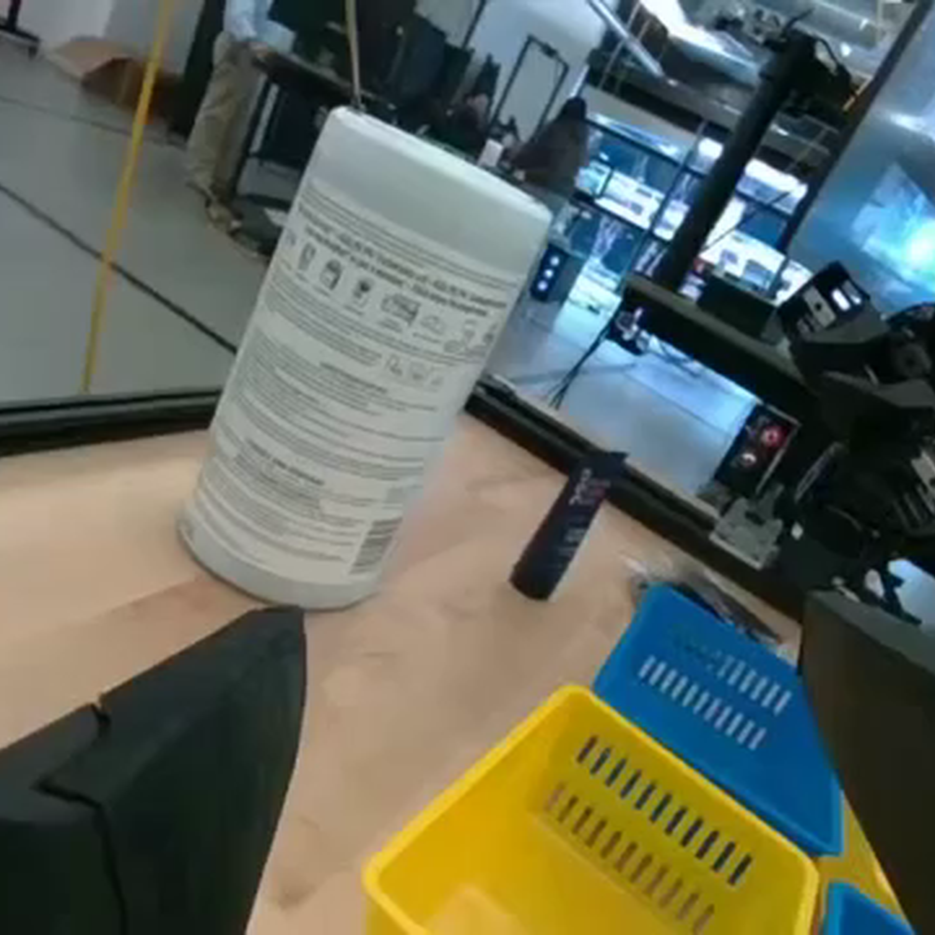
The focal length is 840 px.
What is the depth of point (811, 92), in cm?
123.9
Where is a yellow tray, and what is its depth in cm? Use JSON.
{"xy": [577, 840], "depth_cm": 33.5}
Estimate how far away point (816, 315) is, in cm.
55.5
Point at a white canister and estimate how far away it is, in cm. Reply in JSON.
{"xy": [409, 242], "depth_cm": 32.9}
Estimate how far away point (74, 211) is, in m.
3.690
